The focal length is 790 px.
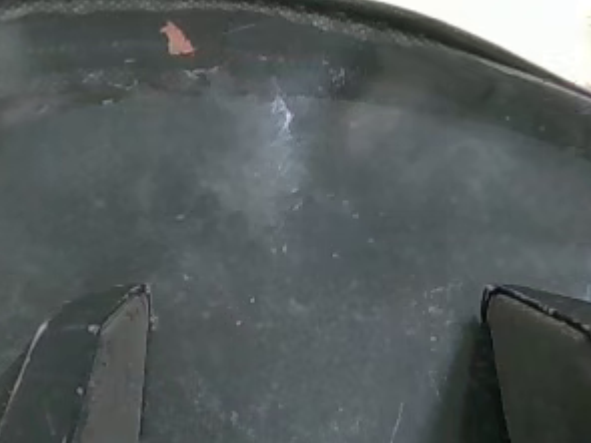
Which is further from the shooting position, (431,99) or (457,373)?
(431,99)

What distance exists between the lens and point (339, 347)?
0.110m

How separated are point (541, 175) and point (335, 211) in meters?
0.034

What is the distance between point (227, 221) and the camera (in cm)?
12.2

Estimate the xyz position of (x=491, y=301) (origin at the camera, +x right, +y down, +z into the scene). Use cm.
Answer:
(2.7, 1.1, 11.0)

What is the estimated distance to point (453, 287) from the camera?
116mm

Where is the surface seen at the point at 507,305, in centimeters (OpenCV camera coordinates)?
(2.8, 1.1, 10.4)

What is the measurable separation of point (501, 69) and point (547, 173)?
0.84 inches

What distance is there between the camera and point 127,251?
4.68 inches

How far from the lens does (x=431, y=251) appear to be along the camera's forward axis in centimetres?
12.0

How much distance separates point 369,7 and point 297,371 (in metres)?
0.073

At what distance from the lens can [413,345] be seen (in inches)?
4.34

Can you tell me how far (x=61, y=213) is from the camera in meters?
0.123

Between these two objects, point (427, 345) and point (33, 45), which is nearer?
point (427, 345)

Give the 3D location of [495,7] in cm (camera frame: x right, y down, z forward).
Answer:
(4.3, -4.6, 17.4)

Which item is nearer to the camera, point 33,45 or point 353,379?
point 353,379

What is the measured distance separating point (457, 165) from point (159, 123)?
50 millimetres

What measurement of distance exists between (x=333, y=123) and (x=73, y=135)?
1.74 inches

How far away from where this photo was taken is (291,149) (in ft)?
0.432

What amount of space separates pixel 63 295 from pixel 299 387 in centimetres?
3.7

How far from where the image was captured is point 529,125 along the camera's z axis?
0.434 feet
